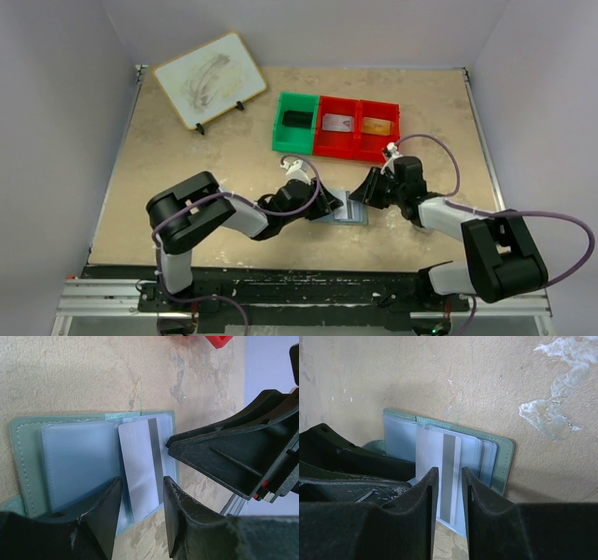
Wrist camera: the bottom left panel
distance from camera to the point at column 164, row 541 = 224 millimetres.
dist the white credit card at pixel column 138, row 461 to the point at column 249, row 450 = 95 millimetres.
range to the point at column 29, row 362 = 98 millimetres.
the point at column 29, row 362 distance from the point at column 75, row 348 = 32 millimetres.
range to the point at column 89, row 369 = 126 millimetres.
